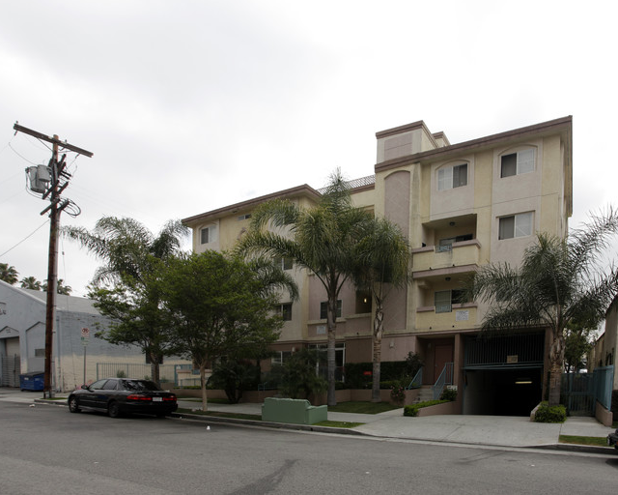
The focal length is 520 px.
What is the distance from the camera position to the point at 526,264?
17524 mm

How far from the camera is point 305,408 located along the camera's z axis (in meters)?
16.0

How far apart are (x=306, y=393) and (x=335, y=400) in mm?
1382

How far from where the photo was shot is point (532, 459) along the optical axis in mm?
10500

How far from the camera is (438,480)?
320 inches

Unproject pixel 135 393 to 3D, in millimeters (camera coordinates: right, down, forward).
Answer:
(-5813, 4875, 17523)

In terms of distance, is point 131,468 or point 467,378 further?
point 467,378

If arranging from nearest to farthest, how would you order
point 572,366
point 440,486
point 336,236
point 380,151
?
point 440,486 < point 336,236 < point 380,151 < point 572,366

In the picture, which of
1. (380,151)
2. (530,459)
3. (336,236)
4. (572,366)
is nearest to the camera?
(530,459)

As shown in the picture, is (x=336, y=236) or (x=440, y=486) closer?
(x=440, y=486)

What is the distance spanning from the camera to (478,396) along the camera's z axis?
24918mm

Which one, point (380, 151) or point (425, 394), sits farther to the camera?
point (380, 151)

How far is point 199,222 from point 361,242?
15498mm

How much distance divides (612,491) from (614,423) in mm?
8492

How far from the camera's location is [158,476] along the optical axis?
317 inches

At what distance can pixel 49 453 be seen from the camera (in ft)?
32.2

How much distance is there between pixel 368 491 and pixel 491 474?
2.67 meters

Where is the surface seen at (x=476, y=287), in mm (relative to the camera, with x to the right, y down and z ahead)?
(5868, 1405, 18306)

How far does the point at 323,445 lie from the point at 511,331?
11.6 m

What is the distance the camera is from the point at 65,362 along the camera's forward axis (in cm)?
3238

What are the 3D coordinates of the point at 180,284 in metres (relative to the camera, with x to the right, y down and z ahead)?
(-4.39, 1.27, 17.78)

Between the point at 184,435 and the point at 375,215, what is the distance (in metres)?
15.3

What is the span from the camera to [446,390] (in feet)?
71.4
